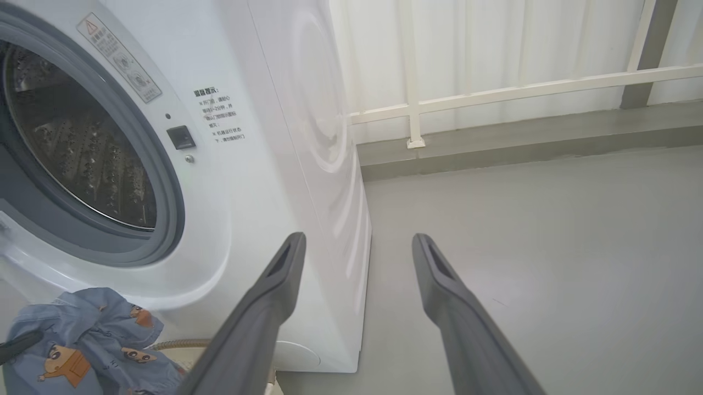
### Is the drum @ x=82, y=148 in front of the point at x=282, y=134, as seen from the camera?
No.

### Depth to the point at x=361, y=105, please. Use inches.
About 45.4 inches.

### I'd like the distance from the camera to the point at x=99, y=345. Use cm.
About 29.9 centimeters.

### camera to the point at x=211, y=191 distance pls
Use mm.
About 301 millimeters.

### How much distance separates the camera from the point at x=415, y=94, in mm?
About 1083 millimeters.

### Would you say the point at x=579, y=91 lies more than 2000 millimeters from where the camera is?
No.

